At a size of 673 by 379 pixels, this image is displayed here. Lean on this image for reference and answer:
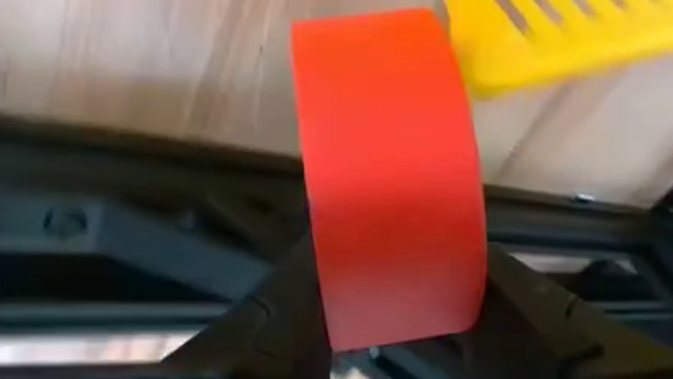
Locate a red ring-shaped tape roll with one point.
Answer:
(391,173)

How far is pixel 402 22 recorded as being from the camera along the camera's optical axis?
8.7 centimetres

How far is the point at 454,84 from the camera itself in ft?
0.256

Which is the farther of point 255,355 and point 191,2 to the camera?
point 191,2

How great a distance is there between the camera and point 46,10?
0.429ft

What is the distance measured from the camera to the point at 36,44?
136 millimetres

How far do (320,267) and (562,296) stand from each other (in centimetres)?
3.5

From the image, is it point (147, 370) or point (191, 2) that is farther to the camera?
point (191, 2)

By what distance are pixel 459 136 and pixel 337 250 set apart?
2.4 cm

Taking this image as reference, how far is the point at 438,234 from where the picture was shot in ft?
0.251

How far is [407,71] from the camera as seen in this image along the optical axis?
0.079 m

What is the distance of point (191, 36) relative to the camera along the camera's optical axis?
5.80 inches

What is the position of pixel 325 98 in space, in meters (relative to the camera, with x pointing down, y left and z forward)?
(-0.013, 0.001, 0.077)

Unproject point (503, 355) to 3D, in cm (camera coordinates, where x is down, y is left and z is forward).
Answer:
(2.4, -2.4, 7.7)

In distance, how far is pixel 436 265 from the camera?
7.8cm

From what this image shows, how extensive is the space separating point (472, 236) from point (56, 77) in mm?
123

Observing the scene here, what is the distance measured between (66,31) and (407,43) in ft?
0.324

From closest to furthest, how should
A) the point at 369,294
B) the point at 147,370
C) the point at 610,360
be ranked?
the point at 147,370
the point at 610,360
the point at 369,294
